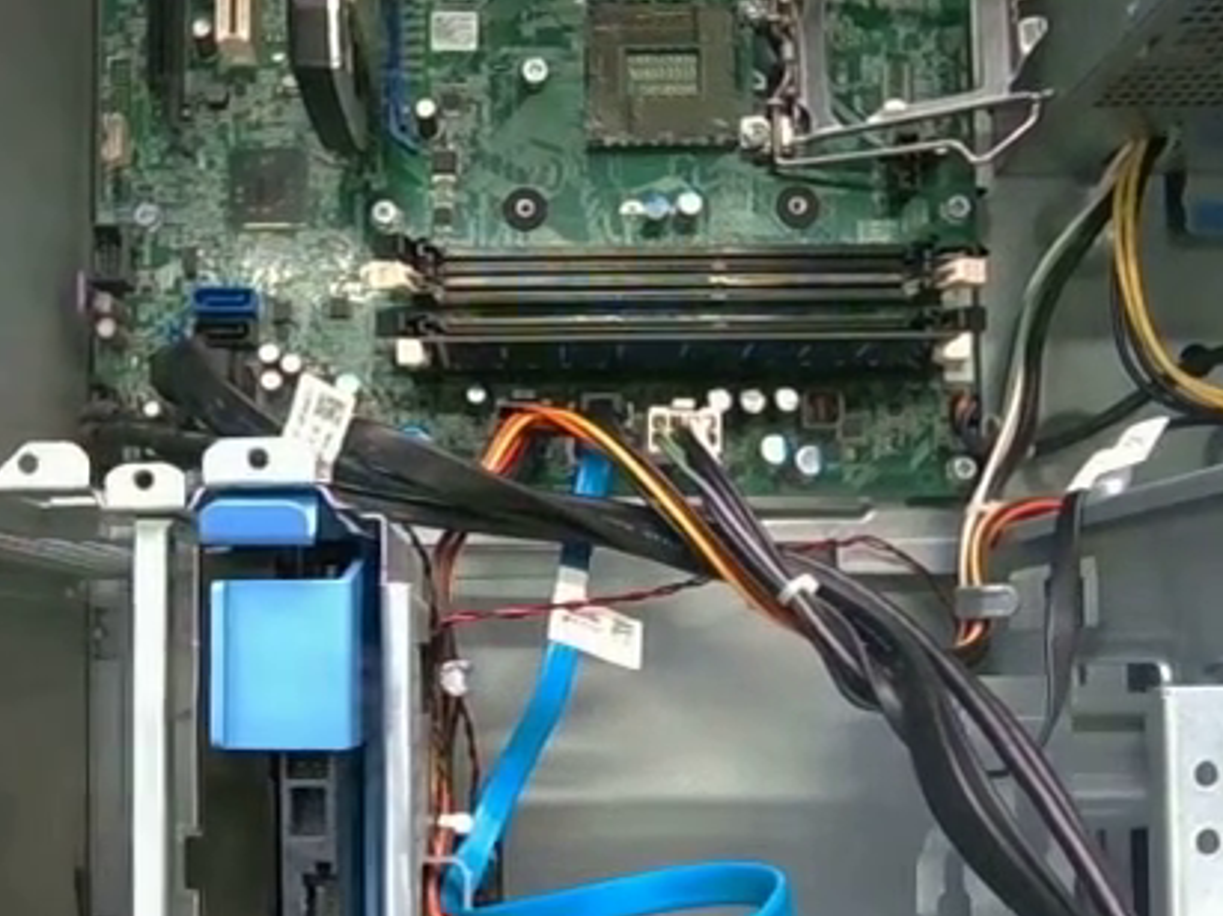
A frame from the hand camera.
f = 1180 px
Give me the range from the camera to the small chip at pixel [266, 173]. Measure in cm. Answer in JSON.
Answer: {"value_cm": 32.6}
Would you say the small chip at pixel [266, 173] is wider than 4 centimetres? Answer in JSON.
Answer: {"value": false}
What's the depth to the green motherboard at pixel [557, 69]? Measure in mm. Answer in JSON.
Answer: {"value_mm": 327}
